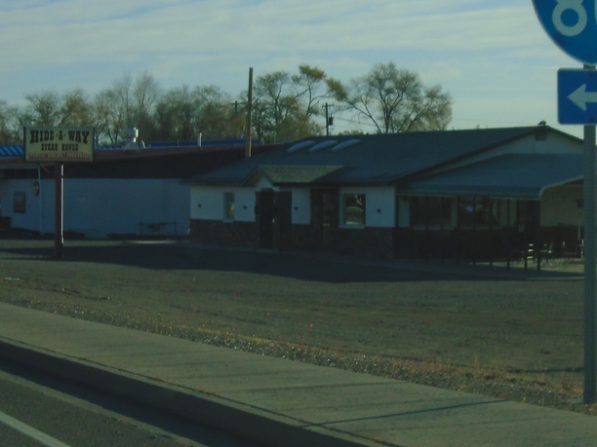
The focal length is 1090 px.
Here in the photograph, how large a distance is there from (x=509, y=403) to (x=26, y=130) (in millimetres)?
27942

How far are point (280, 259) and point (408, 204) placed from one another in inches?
196

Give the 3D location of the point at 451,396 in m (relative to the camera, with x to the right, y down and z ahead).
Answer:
(1.37, 1.56, 9.82)

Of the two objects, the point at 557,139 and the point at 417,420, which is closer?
the point at 417,420

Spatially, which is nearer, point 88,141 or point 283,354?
point 283,354

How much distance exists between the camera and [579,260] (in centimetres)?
3942

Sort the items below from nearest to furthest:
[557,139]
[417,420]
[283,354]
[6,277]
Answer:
[417,420], [283,354], [6,277], [557,139]

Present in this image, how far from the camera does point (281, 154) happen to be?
52.1 meters

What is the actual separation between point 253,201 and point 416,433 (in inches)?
1467

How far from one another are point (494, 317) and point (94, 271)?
1458 cm

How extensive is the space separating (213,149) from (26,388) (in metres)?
47.2

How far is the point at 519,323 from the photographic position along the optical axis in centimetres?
2043

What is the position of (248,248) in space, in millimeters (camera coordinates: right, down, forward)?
(-2040, 1029, 44808)

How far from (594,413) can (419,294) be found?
57.7ft

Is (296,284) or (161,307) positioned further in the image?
(296,284)

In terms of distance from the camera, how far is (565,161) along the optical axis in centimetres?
3803

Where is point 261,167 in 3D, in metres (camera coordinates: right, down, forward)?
(-1.42, -2.17, 42.57)

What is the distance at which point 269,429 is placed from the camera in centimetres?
875

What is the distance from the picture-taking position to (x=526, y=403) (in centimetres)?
944

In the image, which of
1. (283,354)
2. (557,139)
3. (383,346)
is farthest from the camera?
(557,139)

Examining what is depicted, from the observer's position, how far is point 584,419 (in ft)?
28.3

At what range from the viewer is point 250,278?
102 ft

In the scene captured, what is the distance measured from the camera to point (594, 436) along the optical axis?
7.96m
